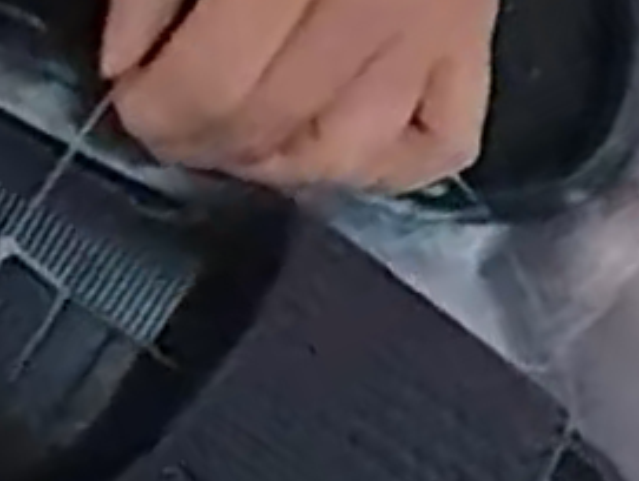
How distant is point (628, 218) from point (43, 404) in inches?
6.29

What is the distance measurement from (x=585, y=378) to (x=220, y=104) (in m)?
0.131

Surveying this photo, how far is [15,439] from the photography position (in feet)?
1.237

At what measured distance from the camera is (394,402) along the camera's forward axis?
0.346 metres

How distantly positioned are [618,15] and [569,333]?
8.7 centimetres

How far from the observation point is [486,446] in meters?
0.358

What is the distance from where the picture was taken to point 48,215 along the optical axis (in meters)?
0.391

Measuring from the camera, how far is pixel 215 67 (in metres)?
0.342

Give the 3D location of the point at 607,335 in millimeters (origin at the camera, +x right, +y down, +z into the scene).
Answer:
(76, 25, 415)

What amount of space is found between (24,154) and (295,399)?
11.0 centimetres

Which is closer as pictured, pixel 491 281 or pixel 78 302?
pixel 78 302

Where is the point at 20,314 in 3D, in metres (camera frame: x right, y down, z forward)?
(-0.074, 0.018, 0.388)

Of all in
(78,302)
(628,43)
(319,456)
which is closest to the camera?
(319,456)

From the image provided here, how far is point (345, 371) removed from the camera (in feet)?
1.114

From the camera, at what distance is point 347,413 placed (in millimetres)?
342

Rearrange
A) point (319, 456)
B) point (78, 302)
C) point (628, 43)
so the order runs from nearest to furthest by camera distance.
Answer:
point (319, 456) < point (78, 302) < point (628, 43)

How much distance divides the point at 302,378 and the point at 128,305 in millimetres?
67

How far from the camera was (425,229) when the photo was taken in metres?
0.436

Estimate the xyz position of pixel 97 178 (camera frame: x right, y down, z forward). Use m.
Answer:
(-0.056, -0.016, 0.396)

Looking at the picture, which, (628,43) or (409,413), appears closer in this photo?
(409,413)

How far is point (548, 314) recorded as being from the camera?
42.1cm

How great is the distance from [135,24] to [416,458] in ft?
0.391

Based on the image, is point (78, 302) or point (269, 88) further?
point (78, 302)
